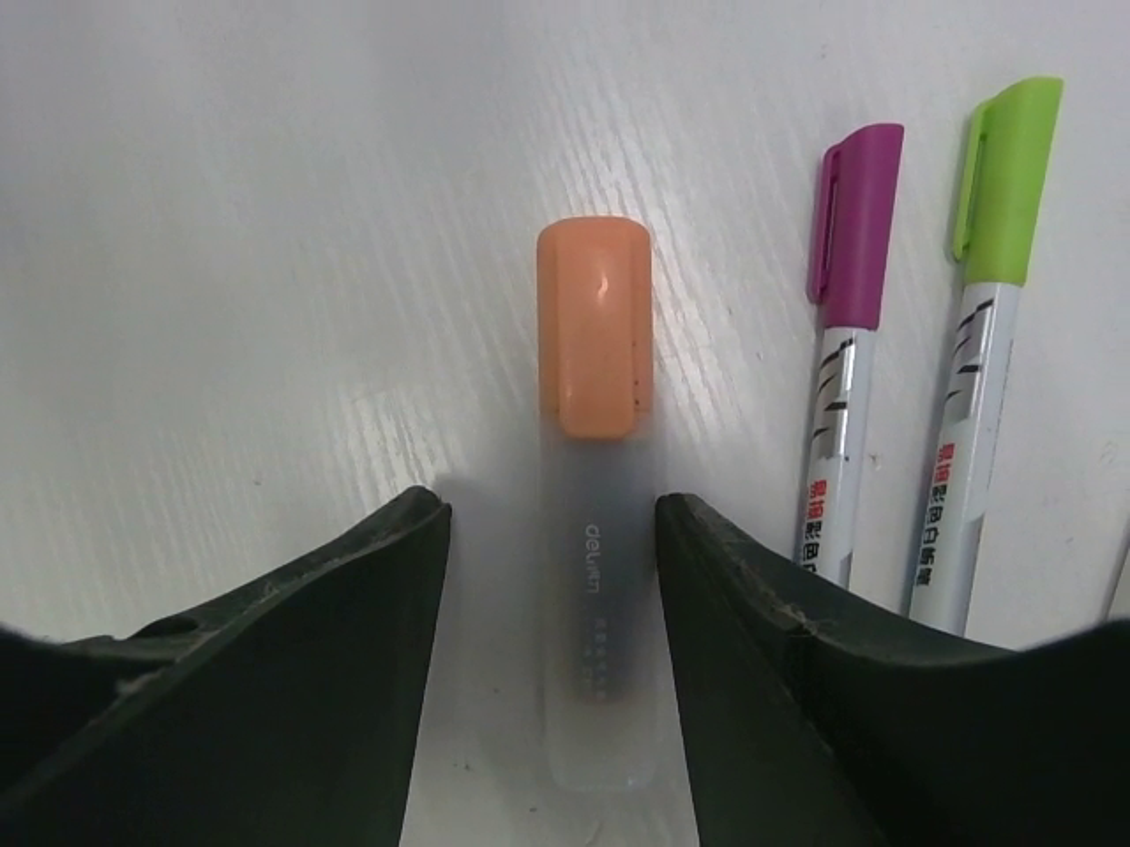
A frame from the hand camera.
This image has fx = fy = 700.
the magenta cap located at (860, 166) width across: 1.4 cm
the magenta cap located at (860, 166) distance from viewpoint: 13.8 cm
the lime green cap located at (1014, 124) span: 4.0 cm
